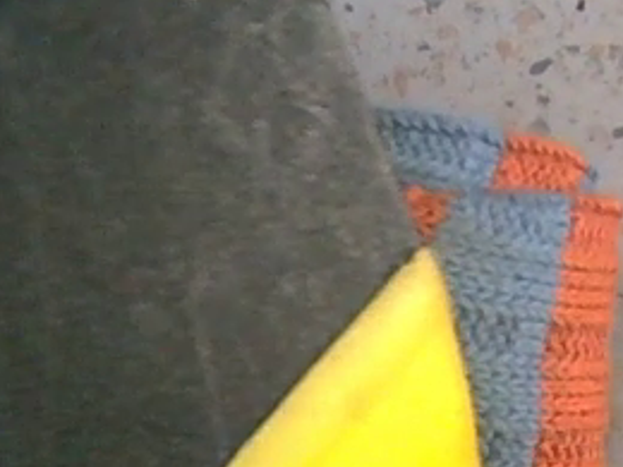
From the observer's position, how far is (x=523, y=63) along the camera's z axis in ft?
0.39

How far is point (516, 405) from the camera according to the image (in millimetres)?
86

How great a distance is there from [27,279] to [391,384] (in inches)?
1.07

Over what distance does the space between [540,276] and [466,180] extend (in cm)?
1.1

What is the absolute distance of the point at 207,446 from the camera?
0.06 m

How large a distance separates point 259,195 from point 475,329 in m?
0.03

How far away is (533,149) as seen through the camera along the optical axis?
0.09m

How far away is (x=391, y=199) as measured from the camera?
0.07 metres

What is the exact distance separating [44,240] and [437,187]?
42 mm

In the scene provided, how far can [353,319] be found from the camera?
6.6 cm

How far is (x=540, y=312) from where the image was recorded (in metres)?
0.09

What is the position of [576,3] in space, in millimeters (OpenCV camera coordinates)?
(33, -28, 117)

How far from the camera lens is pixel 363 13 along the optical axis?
0.14 m

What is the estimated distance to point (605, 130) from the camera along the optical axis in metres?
0.11

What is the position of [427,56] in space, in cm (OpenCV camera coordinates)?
(1.6, -2.3, 12.8)

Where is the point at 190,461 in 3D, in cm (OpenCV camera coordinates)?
(-0.8, 1.5, 6.2)

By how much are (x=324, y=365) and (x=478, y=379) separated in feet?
0.08

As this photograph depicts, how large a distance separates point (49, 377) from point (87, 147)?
14mm
